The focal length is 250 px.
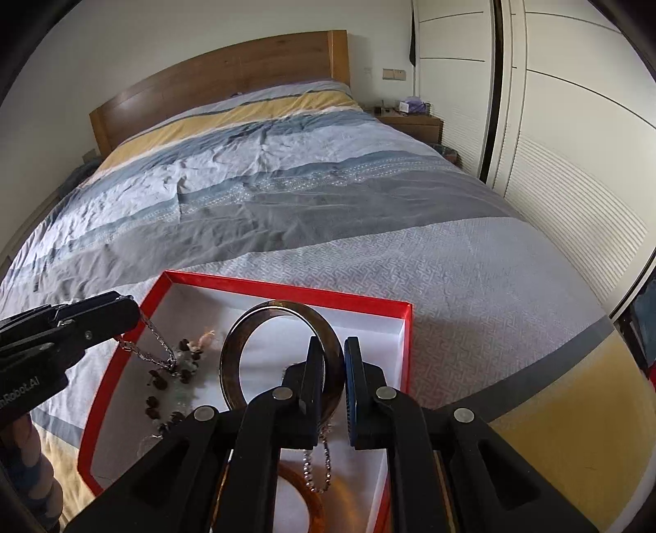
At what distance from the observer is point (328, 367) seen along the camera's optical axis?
10.9 centimetres

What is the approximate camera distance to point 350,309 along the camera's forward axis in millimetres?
166

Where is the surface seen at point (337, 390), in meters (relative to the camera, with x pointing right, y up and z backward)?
(0.002, -0.050, -0.107)

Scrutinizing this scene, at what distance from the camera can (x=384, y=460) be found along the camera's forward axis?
0.118 meters

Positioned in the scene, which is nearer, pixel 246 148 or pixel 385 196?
pixel 385 196

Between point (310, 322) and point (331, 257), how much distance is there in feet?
0.408

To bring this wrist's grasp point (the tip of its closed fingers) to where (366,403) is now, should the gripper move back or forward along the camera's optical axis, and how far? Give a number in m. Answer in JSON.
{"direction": "back", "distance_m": 0.051}

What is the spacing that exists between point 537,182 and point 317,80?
1.246m

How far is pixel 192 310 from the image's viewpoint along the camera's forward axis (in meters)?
0.199

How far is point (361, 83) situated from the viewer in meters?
1.312

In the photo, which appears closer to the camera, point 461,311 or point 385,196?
point 461,311

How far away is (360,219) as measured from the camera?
0.282 metres

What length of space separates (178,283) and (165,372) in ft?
0.257

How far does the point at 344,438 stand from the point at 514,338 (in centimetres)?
15.1

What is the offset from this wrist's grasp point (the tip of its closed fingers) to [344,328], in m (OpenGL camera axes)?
(0.007, 0.001, -0.051)

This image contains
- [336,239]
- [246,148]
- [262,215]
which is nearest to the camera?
[336,239]

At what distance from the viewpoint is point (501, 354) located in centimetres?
15.5

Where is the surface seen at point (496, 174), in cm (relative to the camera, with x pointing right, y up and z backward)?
(79.5, 51.6, -97.5)

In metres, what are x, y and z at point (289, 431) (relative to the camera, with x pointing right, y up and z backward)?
(-0.014, -0.047, -0.066)

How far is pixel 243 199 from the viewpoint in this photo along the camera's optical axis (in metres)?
0.348

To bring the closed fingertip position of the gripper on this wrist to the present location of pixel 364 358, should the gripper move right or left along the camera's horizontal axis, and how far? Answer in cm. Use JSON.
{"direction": "right", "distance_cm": 1.9}

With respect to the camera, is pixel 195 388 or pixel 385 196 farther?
pixel 385 196

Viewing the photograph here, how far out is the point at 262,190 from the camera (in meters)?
0.365

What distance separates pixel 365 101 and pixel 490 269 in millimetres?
1708

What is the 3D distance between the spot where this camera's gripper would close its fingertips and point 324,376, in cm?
2.4

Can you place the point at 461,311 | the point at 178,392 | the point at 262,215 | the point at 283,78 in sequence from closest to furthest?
the point at 178,392 < the point at 461,311 < the point at 262,215 < the point at 283,78
